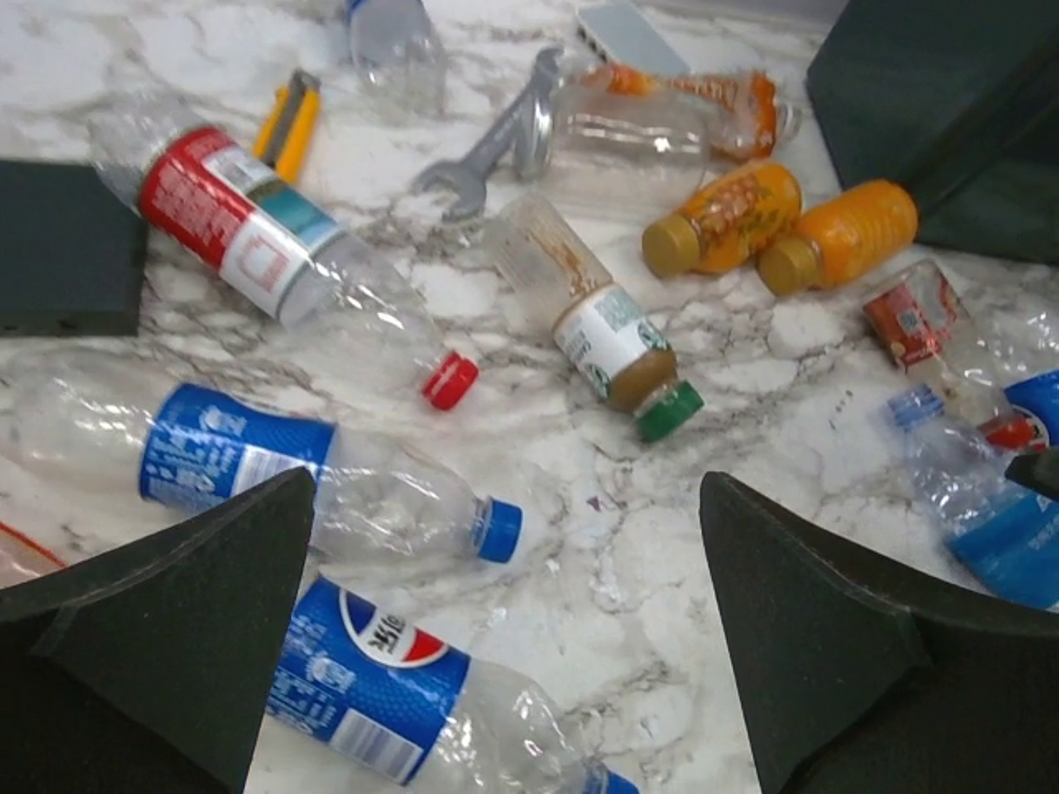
Given a 0.86 cm finger opening, is the blue cap @ (498, 530) too wide? Yes or no?
Yes.
For the blue cap @ (498, 530) to end up at the blue-capped bottle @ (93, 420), does it shift right or left?
Left.
